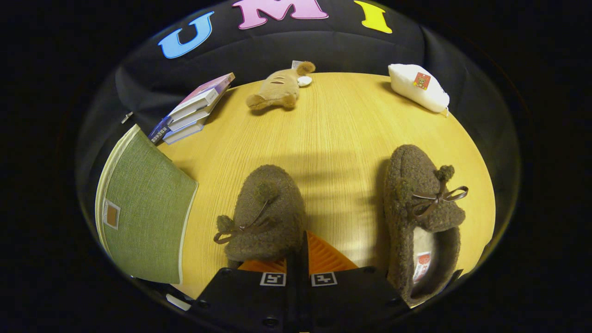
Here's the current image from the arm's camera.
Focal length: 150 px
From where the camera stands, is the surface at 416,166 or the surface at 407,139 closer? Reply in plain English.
I'd say the surface at 416,166.
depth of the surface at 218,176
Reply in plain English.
Depth: 252 mm.
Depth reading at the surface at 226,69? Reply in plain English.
I'd estimate 465 mm.
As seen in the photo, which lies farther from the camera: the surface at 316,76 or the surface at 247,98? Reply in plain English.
The surface at 316,76 is farther.
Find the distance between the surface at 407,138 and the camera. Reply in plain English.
That's 225 mm.
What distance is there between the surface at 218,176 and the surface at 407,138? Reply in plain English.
About 363 mm apart.
